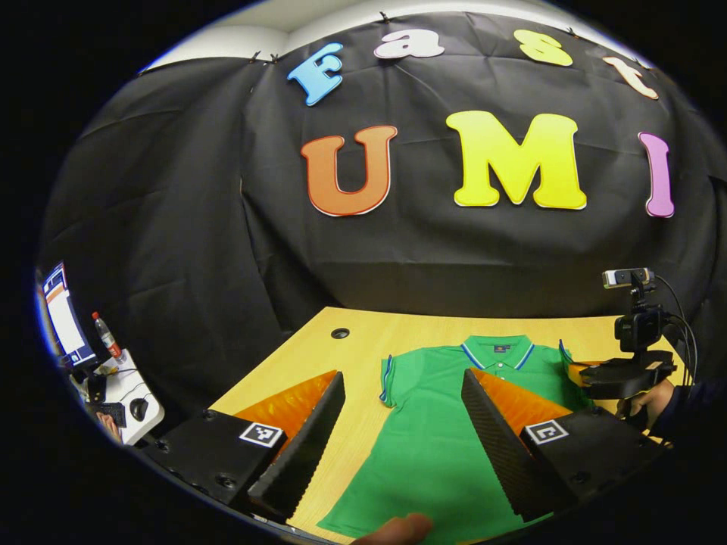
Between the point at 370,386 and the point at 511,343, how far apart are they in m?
0.340

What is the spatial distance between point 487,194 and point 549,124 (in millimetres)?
301

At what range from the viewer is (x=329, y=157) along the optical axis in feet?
2.160

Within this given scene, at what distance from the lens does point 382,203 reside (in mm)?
628

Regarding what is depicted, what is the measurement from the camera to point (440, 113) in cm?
49.5

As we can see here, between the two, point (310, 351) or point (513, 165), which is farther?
point (310, 351)

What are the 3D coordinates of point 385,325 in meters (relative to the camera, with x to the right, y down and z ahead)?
(0.060, 0.167, 0.663)

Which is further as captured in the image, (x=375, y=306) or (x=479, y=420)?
(x=375, y=306)

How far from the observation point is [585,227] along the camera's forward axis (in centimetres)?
39.1

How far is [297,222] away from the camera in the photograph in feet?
2.464

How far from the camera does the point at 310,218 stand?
0.734m

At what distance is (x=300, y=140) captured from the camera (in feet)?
2.254

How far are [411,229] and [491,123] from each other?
395 mm

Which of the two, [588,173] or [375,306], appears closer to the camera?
[588,173]

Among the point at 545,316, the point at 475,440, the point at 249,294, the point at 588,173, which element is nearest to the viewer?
the point at 475,440

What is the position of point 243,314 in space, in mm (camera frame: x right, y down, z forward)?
(-445, 166, 799)

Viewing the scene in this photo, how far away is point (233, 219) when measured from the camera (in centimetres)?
73.6

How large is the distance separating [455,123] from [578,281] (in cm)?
57.0

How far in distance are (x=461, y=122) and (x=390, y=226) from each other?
0.382m

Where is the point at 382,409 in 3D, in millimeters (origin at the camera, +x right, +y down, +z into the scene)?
(22, 276, 366)

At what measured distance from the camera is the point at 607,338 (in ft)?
1.108

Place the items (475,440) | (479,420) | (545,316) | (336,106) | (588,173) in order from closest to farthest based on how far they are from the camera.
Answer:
(479,420) < (475,440) < (588,173) < (545,316) < (336,106)

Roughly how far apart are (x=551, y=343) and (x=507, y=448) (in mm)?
537
